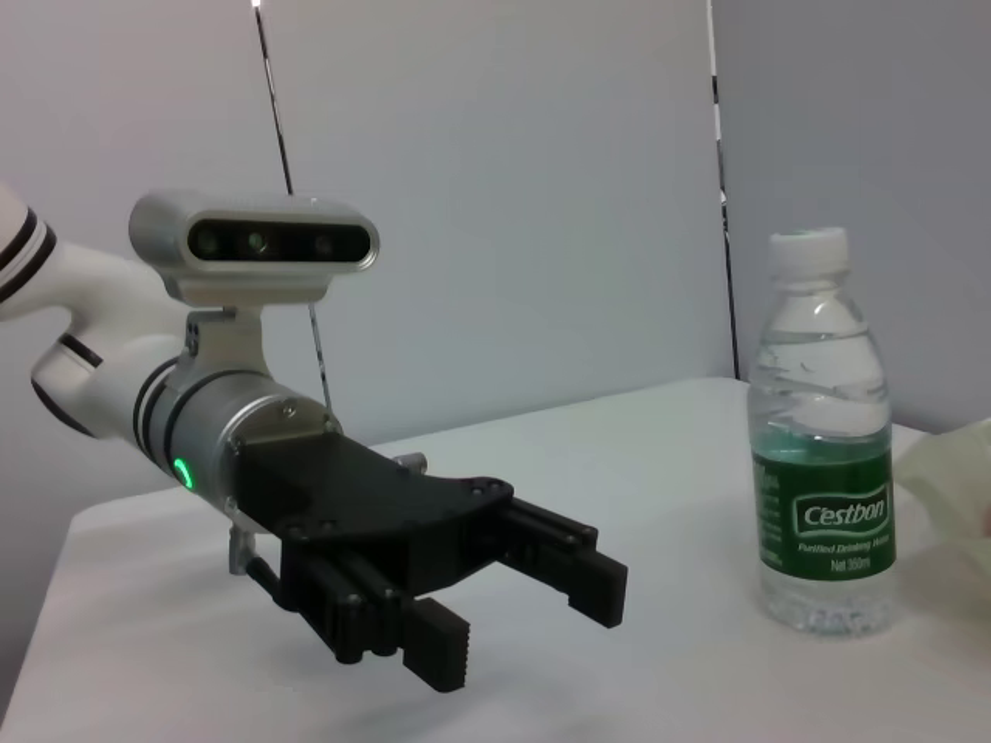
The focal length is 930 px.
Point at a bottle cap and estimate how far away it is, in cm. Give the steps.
Pixel: (807, 254)
Opposite edges: (806, 230), (812, 278)
Apparent size = sqrt((812 - 806)^2 + (278 - 230)^2) = 48 px
True size ≈ 2.0 cm
Distance from the camera = focal length * true size / apparent size = 930 * 2.0 / 48 = 38.8 cm
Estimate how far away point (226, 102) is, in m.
0.74
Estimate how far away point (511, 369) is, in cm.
85.1
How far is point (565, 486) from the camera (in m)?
0.65
